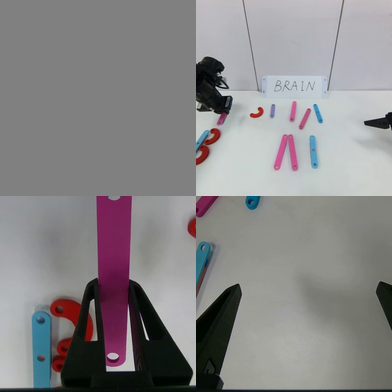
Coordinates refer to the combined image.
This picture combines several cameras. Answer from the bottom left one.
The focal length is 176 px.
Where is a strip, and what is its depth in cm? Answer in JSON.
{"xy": [113, 245], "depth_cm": 11.3}
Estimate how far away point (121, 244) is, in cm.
11.3
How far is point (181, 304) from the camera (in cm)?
19.9
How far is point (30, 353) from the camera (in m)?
0.217
